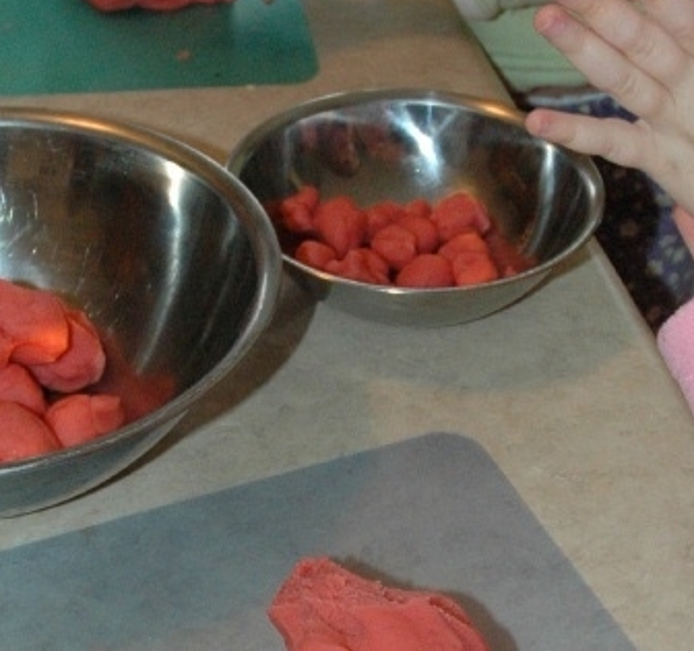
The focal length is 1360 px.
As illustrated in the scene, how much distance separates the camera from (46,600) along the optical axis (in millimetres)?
596

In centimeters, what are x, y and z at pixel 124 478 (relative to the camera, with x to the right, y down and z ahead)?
(-11, 7, 66)

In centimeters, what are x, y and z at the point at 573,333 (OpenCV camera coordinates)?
(12, 0, 76)

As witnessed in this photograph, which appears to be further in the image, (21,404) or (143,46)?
(143,46)

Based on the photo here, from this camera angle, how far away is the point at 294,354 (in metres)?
0.73

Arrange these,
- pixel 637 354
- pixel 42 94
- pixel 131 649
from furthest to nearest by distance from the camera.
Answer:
1. pixel 42 94
2. pixel 637 354
3. pixel 131 649

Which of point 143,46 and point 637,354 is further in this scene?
point 143,46

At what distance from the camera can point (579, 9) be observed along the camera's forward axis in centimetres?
61

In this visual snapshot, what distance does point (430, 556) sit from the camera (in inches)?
24.5

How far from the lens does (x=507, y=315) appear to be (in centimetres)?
77

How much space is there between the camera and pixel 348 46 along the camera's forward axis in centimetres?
102

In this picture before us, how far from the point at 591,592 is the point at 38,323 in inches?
11.3

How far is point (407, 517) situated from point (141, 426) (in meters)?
0.14

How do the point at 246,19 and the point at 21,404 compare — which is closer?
the point at 21,404

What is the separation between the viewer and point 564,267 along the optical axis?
80 cm

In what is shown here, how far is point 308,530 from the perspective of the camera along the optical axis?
2.07 ft

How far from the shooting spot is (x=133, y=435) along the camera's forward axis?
0.57 meters

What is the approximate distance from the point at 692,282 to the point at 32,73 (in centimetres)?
59

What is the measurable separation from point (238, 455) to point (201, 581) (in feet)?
0.27

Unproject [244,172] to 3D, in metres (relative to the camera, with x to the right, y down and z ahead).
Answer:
(-0.06, -0.09, 0.79)

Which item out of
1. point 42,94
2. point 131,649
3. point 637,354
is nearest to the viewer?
point 131,649

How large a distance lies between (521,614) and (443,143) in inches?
13.7

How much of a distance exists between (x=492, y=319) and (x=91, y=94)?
355mm
